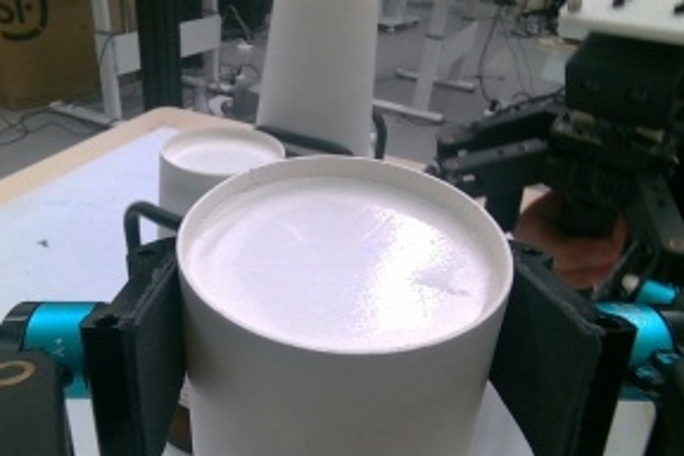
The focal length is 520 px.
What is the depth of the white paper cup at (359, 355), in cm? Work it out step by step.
True span ≈ 4.9 cm
Edges: (188, 355), (490, 355)
Apparent span = 490 - 188 = 302 px
Depth = focal length × true span / apparent span = 520 × 4.9 / 302 = 8.4 cm
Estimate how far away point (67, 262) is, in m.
0.39
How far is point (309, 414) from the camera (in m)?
0.08
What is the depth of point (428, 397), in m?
0.08
